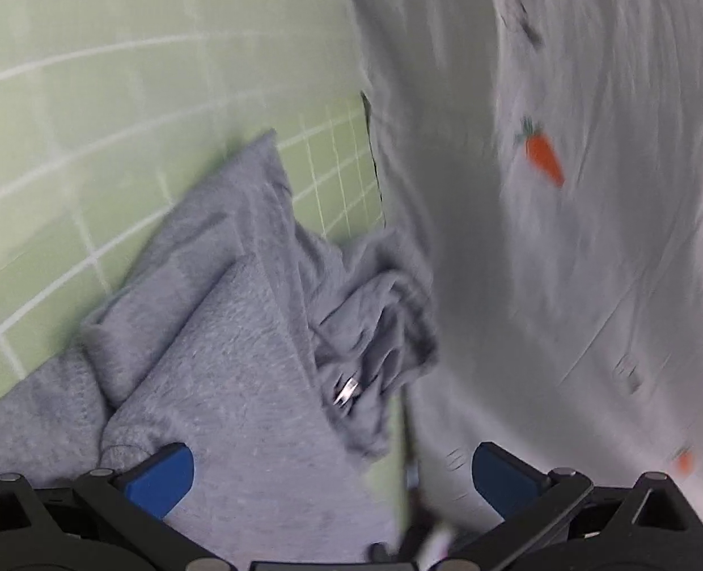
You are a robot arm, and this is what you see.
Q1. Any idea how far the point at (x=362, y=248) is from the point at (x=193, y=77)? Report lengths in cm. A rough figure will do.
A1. approximately 18 cm

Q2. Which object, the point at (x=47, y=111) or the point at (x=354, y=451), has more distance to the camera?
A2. the point at (x=354, y=451)

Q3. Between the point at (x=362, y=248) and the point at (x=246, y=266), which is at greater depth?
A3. the point at (x=362, y=248)

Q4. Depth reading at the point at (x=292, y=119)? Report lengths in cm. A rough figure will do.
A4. approximately 26 cm

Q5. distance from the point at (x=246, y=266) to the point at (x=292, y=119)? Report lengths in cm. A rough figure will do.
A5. approximately 13 cm

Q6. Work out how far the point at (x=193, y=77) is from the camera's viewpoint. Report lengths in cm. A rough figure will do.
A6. approximately 17 cm

